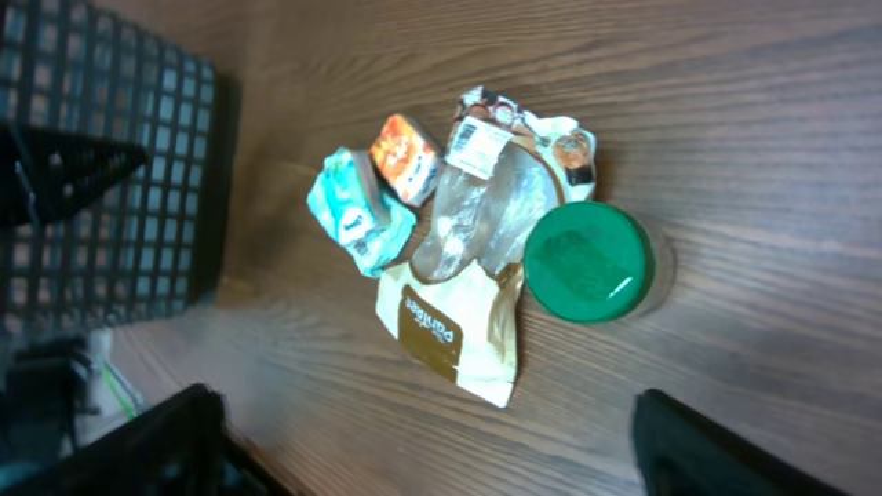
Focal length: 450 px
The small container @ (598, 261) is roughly 6.2 cm across.
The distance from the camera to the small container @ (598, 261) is 23.1 cm.
